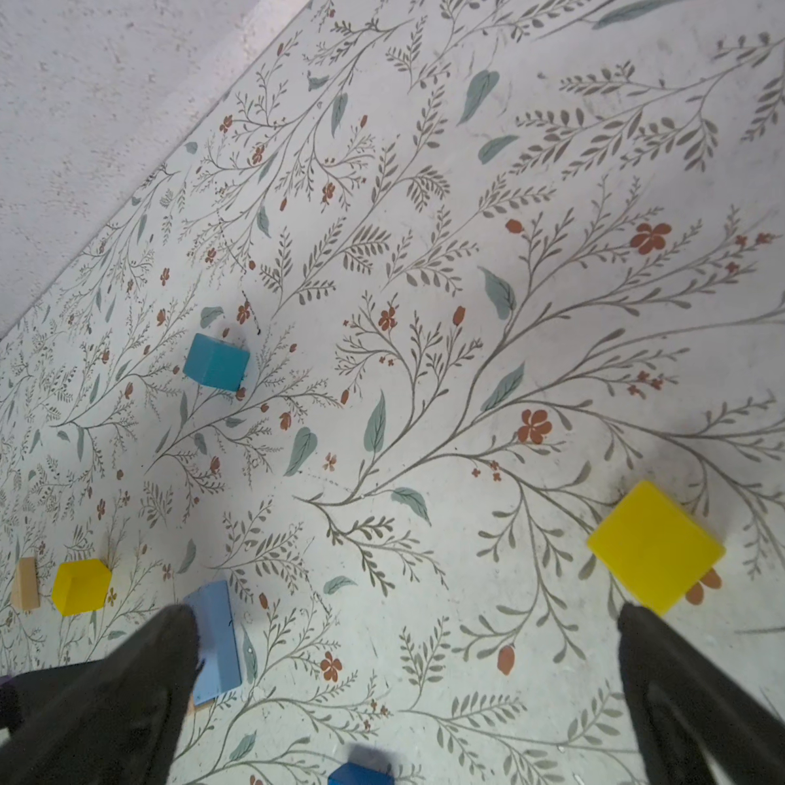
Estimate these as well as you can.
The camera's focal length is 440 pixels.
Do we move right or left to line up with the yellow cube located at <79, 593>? left
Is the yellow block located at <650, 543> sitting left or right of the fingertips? right
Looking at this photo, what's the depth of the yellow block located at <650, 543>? 143 millimeters
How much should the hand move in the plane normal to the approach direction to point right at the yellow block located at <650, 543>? 80 millimeters to the right; 21 millimeters down
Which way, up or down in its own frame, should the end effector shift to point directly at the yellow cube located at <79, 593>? down
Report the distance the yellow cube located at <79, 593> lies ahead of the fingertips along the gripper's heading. 190 millimeters
